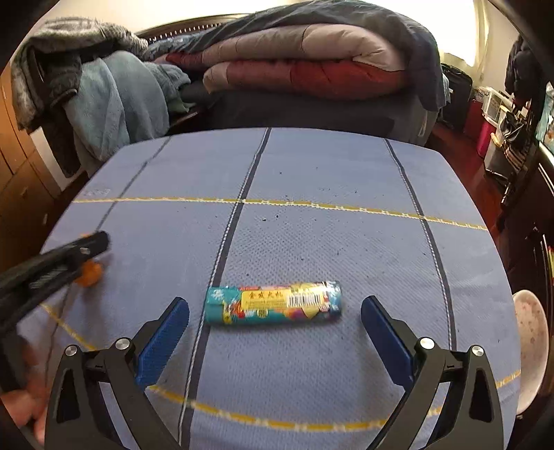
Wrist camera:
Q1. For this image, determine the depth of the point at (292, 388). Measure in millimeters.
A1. 93 mm

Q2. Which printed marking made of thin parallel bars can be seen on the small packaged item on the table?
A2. A barcode

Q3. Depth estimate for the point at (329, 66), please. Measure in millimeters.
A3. 282 mm

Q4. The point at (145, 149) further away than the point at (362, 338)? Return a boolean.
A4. true

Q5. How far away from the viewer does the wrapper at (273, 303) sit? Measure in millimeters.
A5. 113 mm

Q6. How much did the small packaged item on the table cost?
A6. The photo can't tell us

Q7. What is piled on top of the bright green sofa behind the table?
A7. The sofa is dark, not green; folded bedding or padded fabric is on it

